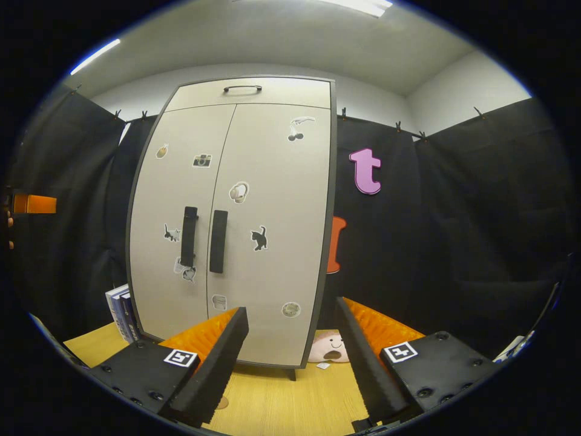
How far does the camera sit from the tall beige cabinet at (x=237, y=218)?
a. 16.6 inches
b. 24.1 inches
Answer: a. 16.6 inches
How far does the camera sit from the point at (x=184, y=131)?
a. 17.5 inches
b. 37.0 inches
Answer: a. 17.5 inches
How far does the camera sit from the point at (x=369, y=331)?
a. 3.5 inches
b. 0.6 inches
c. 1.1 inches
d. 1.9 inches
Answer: a. 3.5 inches
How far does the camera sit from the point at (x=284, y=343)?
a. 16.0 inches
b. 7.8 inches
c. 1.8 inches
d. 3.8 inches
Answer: a. 16.0 inches
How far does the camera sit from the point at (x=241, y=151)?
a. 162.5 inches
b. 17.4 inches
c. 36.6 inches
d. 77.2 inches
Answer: b. 17.4 inches
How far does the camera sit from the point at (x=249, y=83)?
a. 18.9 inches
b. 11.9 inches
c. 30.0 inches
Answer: a. 18.9 inches
